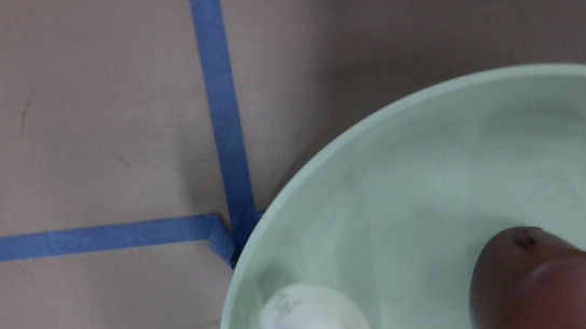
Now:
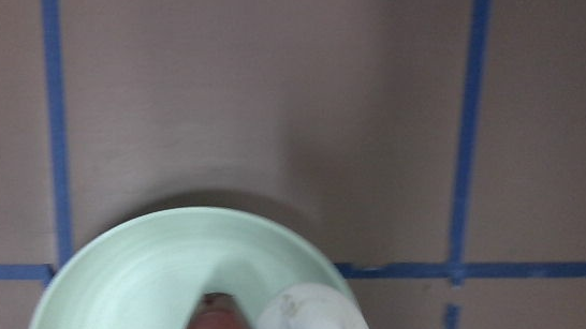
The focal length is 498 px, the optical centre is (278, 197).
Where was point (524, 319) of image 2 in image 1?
out of view
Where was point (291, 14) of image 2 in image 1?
out of view
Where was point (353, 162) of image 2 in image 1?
out of view
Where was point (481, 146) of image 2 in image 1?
out of view
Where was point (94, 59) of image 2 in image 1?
out of view
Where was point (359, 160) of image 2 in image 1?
out of view
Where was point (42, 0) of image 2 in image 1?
out of view
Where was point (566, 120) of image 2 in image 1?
out of view
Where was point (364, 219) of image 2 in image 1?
out of view
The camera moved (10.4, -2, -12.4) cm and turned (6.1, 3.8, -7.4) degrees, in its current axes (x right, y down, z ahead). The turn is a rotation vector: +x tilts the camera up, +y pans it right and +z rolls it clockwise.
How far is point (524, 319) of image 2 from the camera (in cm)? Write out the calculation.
Match in image 1: out of view, so can't triangulate
Depth ≈ 31.5 cm
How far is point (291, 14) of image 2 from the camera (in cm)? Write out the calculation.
Match in image 1: out of view, so can't triangulate
Depth ≈ 28.0 cm
